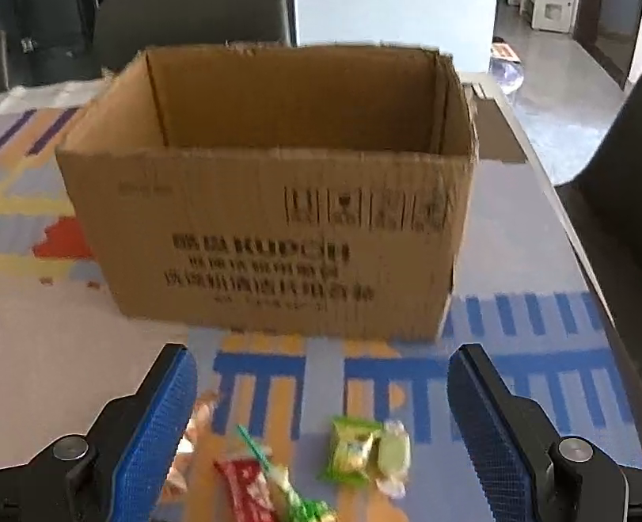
1. Can you tell me whether the point at <208, 67> or the point at <362, 420> is closer to the camera? Reply in plain English.
The point at <362, 420>, I think.
2. What distance separates the point at <523, 40> from the camera, in m? Reply in plain English.
Depth: 2.896 metres.
3. Which object has the greater depth, the point at <537, 428> or the point at <278, 205>? Reply in plain English.
Farther: the point at <278, 205>
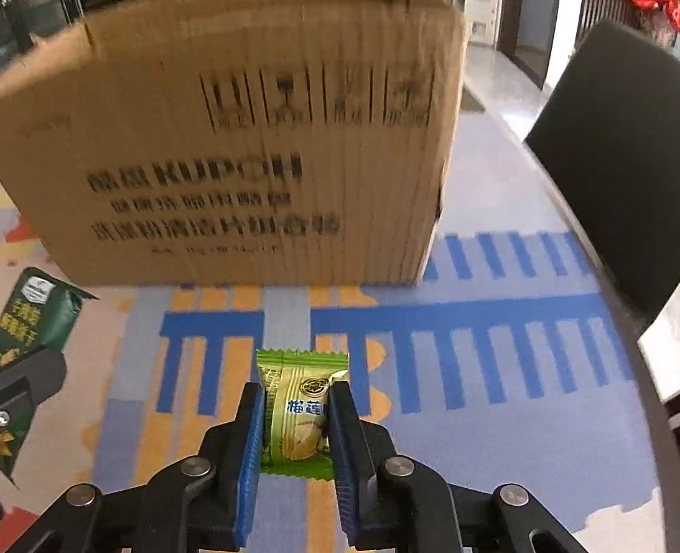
4. Can you tell me whether the point at <63, 80> or the point at <514, 167> is closer to the camera? Reply in plain English.
The point at <63, 80>, I think.
5. What distance separates the point at <501, 421> from the camera, in m? Reply in plain English.
Depth: 0.171 metres.
6. Which object has the greater depth, the point at <40, 151> or the point at <48, 20>? Reply in plain English.
Farther: the point at <48, 20>
